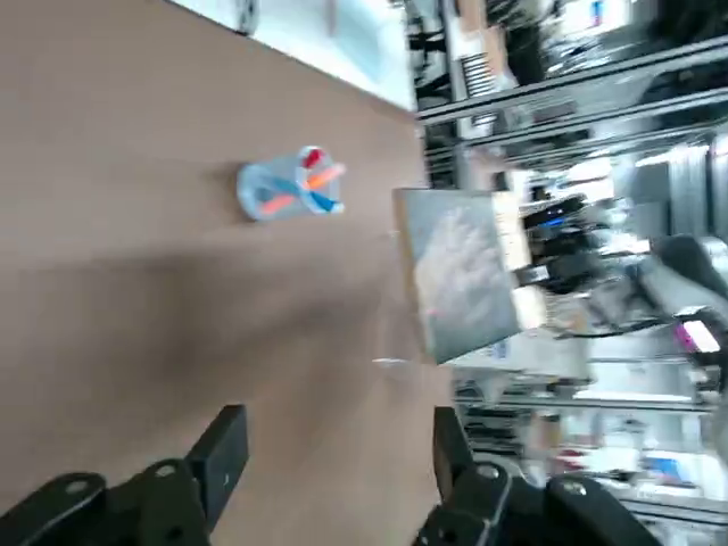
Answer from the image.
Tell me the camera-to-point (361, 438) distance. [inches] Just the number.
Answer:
33.1
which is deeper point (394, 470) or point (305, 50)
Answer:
point (394, 470)
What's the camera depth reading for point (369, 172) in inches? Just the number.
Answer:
38.1
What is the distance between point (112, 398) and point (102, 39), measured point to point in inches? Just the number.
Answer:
13.7
